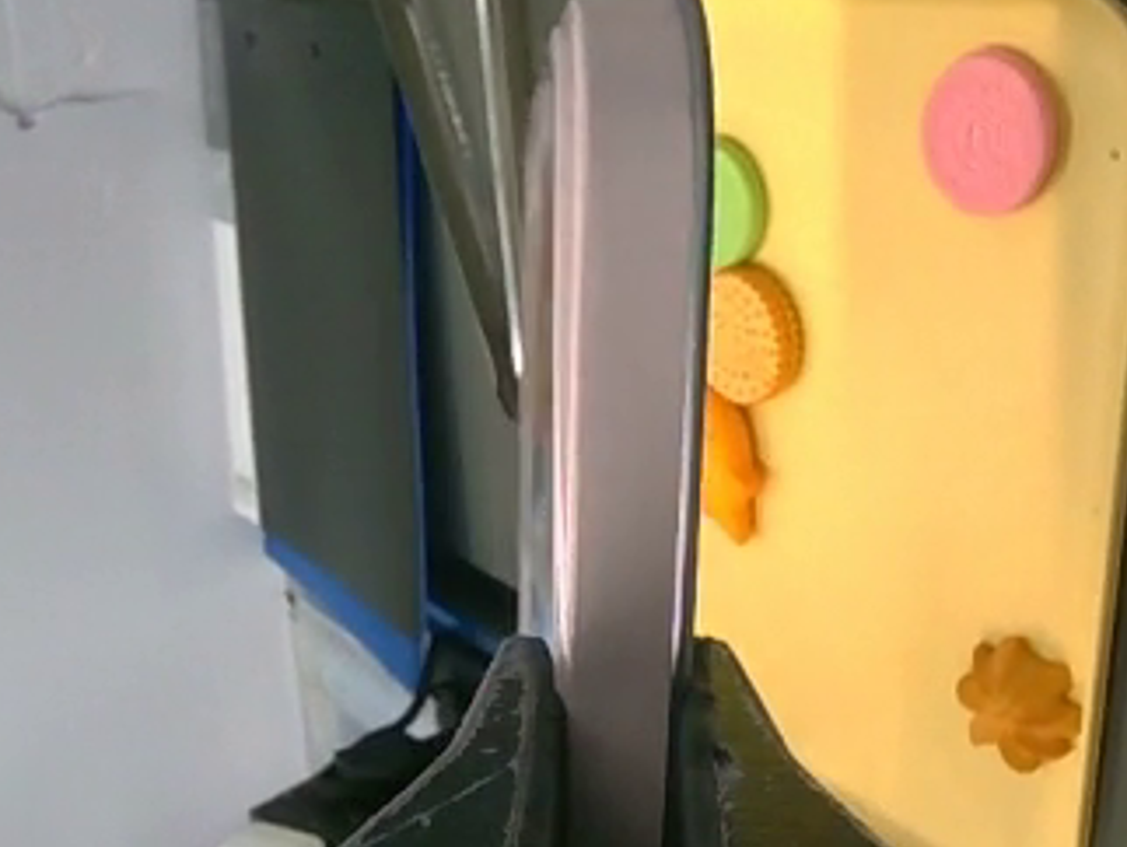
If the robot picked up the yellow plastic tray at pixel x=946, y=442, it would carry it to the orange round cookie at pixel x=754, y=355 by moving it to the left in the frame.
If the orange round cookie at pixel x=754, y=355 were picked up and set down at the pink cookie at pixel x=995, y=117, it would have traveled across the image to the right.
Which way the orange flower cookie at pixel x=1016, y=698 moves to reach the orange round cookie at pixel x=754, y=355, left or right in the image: left.
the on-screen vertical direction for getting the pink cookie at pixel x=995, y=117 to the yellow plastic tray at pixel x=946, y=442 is down
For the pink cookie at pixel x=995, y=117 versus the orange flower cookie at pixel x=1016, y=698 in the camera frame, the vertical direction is up.
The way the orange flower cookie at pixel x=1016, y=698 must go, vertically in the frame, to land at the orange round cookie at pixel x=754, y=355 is up.
